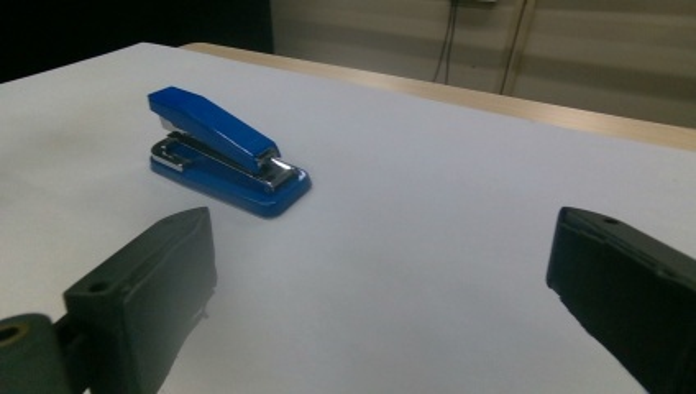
Prompt: will need to grip the blue stapler, how wide is it
(in cm) Roughly is fine.
Response: 6 centimeters.

Prompt: the depth at the blue stapler, in cm? Roughly is fine.
Response: 26 centimeters.

